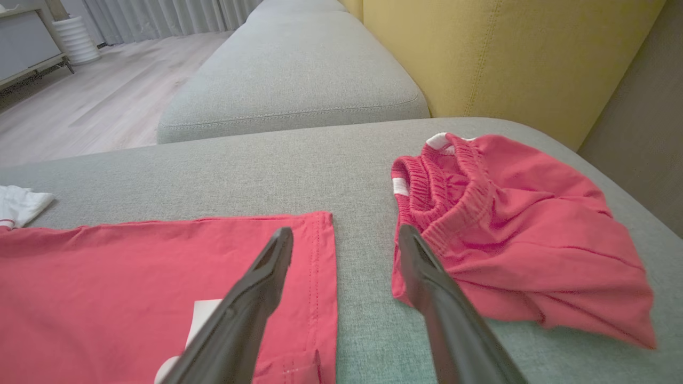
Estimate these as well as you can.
From where this photo was taken, how far away is the spot at (x=92, y=249)? (Unit: cm) Digits only.
19.4
From where this photo was taken, how far away is the spot at (x=478, y=66)? (Unit: cm) Digits only.
42.0
From where this photo was taken, how far away is the spot at (x=381, y=329)? (Unit: cm) Digits only.
15.3
From where this photo was taken, how far away is the spot at (x=322, y=189)? (Unit: cm) Digits only.
24.1
From where this photo was taken, how far away is the spot at (x=531, y=33)? (Unit: cm) Digits only.
36.8
From where this photo was taken, how far away is the spot at (x=630, y=89)? (Unit: cm) Digits only.
42.9
distance from the spot at (x=322, y=189) to the spot at (x=581, y=170)? (Unit: cm) Digits only.
29.2
